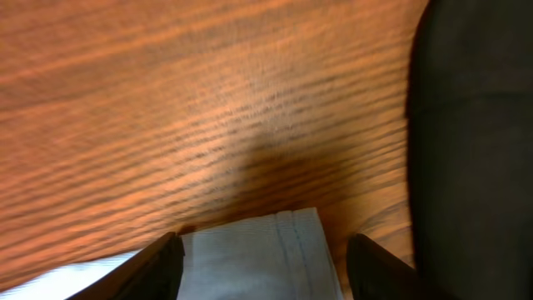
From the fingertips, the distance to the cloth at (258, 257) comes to 1.4 cm.
